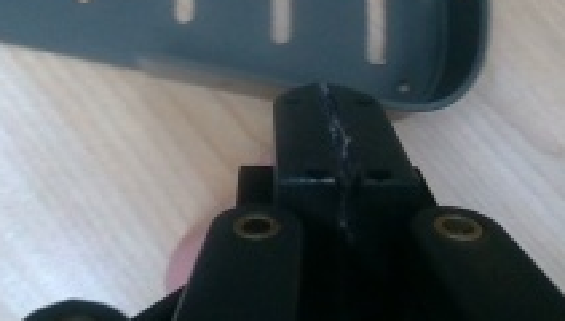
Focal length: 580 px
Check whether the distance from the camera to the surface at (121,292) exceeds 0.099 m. yes
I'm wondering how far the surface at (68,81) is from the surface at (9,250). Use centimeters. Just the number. 6.9
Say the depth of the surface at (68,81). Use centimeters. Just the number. 22.8
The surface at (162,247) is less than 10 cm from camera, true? no
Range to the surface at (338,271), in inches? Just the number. 3.4
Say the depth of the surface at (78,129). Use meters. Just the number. 0.228
